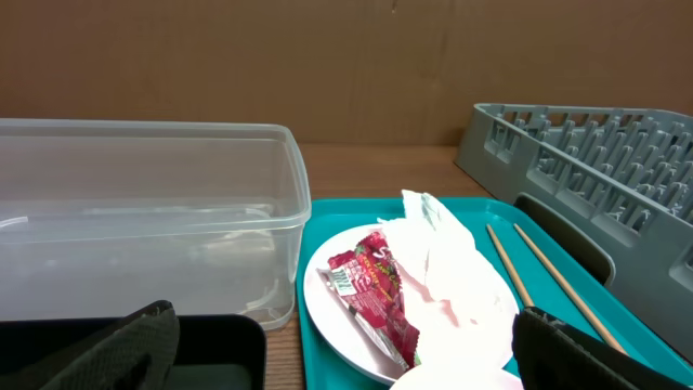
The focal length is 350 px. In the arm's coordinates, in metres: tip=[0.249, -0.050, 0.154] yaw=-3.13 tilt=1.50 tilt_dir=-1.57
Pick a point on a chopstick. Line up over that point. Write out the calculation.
Chopstick: pixel (598, 325)
Going straight down, the gripper lands: below the picture
Gap right in the picture ≈ 0.248 m
Gap up in the picture ≈ 0.149 m
Picture right, in the arm's axes = (cos(yaw), sin(yaw)) = (cos(-3.13), sin(-3.13)) = (-1.000, -0.012)
Picture up, in the arm's axes = (-sin(yaw), cos(yaw)) = (0.012, -1.000)
Move = gap right × picture right + gap up × picture up = 0.248 × (-1.000, -0.012) + 0.149 × (0.012, -1.000) = (-0.246, -0.152) m
Target = tip + move = (0.249, -0.050) + (-0.246, -0.152) = (0.003, -0.202) m
Length of the move = √((-0.246)² + (-0.152)²) = 0.289 m
Already lined up (within 0.02 m)? 0.289 ≥ 0.02, so no
